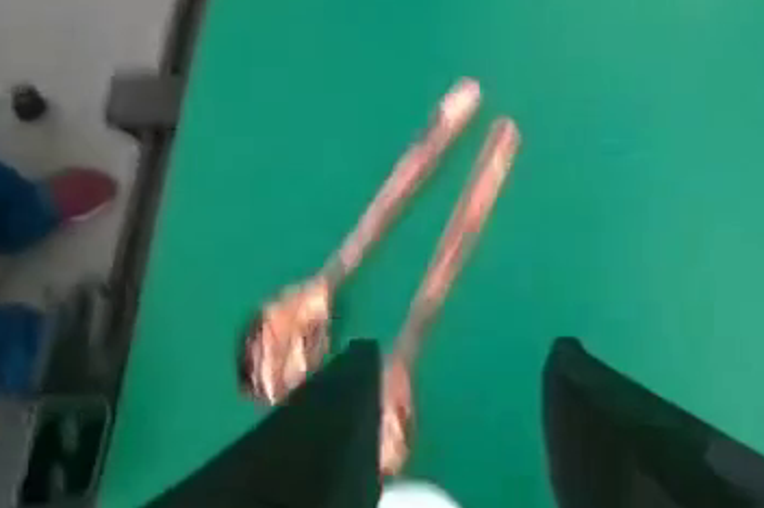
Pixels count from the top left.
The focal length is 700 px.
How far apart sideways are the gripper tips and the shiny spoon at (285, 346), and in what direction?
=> Left 5.8 cm.
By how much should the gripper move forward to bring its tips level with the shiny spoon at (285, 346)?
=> 16.7 cm.
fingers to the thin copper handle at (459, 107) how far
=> 20.9 cm.
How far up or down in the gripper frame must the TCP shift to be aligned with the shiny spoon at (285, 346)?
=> Down 8.9 cm.
